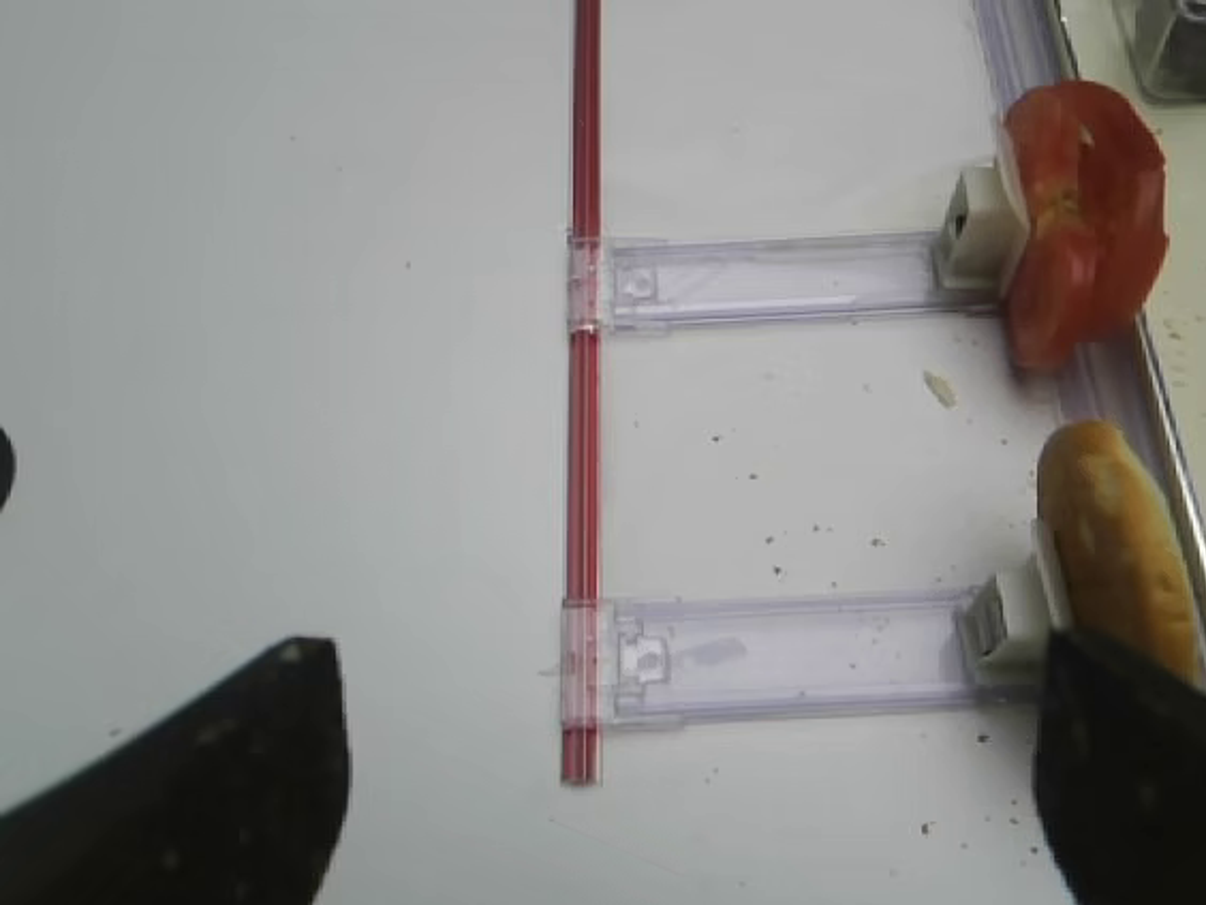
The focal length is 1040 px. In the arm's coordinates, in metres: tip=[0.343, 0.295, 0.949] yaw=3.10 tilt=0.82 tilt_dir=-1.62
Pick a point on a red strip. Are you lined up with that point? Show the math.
Red strip: pixel (582, 743)
Spot straight below the gripper: (685, 859)
Offset right in the image ≈ -0.030 m
Offset up in the image ≈ 0.032 m
Image right, in the arm's axes = (cos(yaw), sin(yaw)) = (cos(3.10), sin(3.10)) = (-0.999, 0.042)
Image up, in the arm's axes = (-sin(yaw), cos(yaw)) = (-0.042, -0.999)
Move = offset right × image right + offset up × image up = -0.030 × (-0.999, 0.042) + 0.032 × (-0.042, -0.999) = (0.029, -0.033) m
New position = tip + move = (0.343, 0.295) + (0.029, -0.033) = (0.372, 0.262) m
Distance to move = √(0.029² + (-0.033)²) = 0.044 m
Lined up (within 0.02 m)? 0.044 ≥ 0.02, so no
